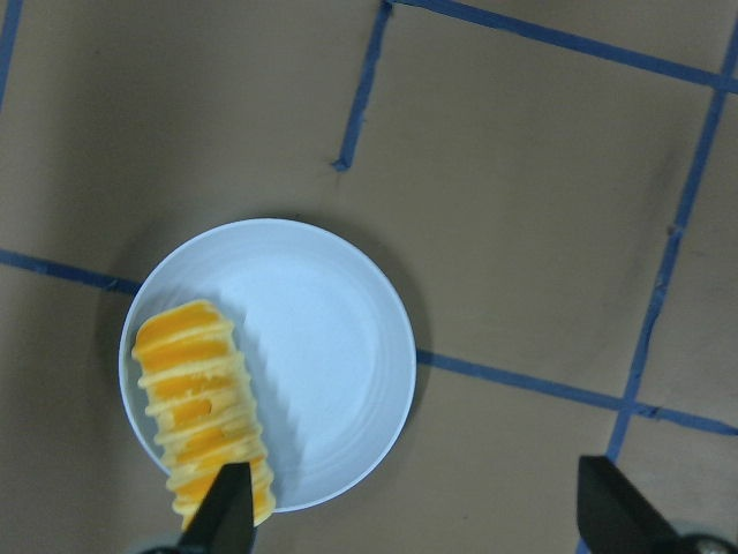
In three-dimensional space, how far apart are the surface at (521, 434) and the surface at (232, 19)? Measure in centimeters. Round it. roughly 36 cm
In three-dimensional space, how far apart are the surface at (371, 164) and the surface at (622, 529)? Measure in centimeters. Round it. roughly 30 cm
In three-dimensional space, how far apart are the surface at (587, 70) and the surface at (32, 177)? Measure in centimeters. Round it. roughly 40 cm
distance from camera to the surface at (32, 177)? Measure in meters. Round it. roughly 0.37 m
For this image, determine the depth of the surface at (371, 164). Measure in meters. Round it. roughly 0.38 m
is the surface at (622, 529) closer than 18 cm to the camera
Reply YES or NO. YES
